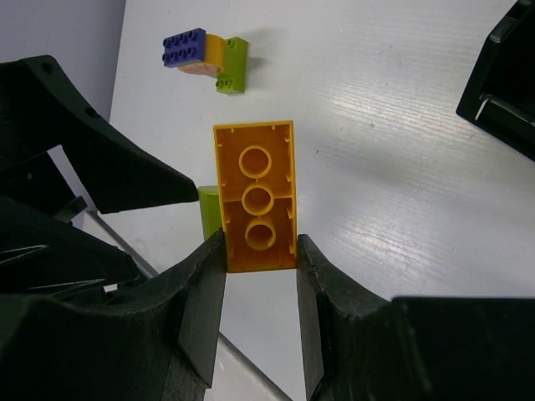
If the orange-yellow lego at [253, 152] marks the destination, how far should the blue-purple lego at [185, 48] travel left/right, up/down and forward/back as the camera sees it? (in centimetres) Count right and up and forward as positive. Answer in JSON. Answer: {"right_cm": 8.6, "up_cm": -14.2, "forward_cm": -21.5}
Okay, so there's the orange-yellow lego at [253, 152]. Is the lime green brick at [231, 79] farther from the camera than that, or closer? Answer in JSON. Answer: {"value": "farther"}
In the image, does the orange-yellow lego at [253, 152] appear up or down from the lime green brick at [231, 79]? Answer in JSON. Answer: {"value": "down"}
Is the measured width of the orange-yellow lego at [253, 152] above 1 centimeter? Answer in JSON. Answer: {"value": true}
